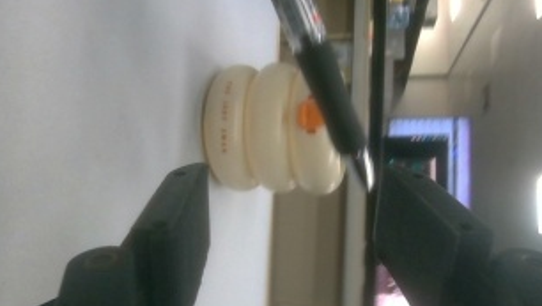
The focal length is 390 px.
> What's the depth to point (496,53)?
160 in
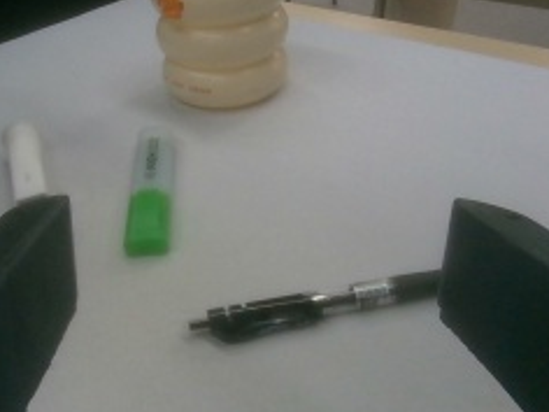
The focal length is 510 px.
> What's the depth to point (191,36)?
14 in
